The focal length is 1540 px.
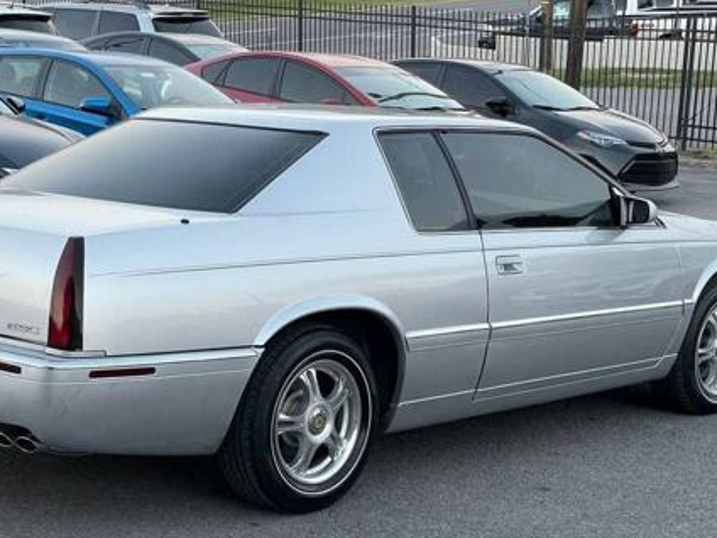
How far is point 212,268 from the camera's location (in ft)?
17.2

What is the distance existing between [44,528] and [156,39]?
15.1 m

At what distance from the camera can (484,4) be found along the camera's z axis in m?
52.7

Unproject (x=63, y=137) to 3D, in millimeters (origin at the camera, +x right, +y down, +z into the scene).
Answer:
(-2274, -1011, 11801)

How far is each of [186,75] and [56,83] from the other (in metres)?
1.27

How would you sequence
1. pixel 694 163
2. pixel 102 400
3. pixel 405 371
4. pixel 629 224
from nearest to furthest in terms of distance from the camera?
pixel 102 400
pixel 405 371
pixel 629 224
pixel 694 163

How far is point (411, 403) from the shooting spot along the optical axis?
19.8 ft

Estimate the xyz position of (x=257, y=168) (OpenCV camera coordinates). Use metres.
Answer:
(-0.38, -0.38, 5.79)

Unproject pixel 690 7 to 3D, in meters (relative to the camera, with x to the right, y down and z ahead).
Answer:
(8.65, -6.80, 40.77)

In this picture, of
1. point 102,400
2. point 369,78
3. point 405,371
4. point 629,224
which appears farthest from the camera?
point 369,78

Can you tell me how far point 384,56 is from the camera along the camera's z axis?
115 ft

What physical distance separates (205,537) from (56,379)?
0.85 m

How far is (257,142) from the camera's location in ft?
19.7

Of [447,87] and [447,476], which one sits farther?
[447,87]

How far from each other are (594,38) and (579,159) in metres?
18.8

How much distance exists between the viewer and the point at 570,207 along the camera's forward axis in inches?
270

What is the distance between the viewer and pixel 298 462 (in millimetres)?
5659

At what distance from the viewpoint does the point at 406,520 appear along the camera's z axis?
18.7 feet

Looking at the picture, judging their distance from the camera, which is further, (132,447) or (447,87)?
(447,87)

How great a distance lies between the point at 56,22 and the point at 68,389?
21.0 m

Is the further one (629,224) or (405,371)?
(629,224)

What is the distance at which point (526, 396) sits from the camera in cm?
658

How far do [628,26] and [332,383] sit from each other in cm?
2594
